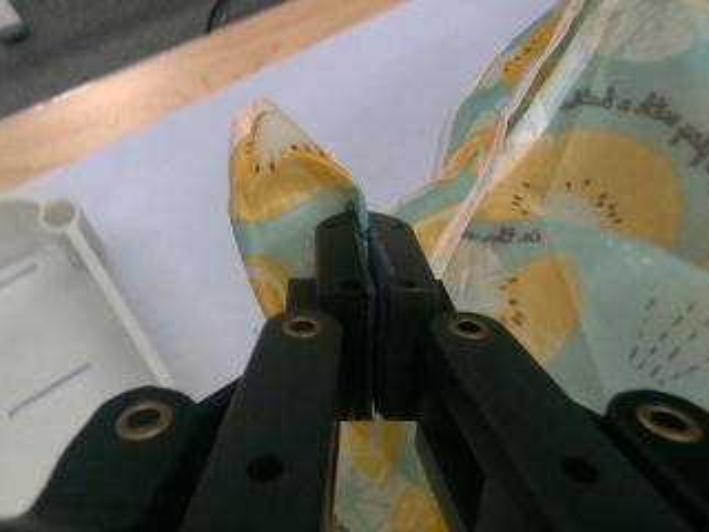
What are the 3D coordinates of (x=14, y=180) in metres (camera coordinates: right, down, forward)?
(-0.187, -0.047, 0.251)

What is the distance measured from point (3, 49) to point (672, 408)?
1.404 meters

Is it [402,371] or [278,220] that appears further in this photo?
[278,220]

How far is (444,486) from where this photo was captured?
73mm

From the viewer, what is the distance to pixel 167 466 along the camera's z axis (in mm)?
54

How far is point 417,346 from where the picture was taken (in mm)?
85

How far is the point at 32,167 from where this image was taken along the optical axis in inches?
10.10

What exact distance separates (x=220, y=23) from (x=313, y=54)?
107.3cm

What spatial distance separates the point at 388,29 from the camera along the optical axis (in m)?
0.318

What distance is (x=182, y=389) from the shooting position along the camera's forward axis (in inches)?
7.92

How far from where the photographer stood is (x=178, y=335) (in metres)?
0.211

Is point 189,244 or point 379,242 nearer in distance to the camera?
point 379,242

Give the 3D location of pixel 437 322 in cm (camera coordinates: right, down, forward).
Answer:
(1.3, 0.9, 8.0)

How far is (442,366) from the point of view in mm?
72

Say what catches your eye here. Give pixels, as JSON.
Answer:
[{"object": "cloth", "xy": [289, 189]}]

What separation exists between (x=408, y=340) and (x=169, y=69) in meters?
0.288

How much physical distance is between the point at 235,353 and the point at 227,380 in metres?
0.012

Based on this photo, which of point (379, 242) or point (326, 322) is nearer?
point (326, 322)
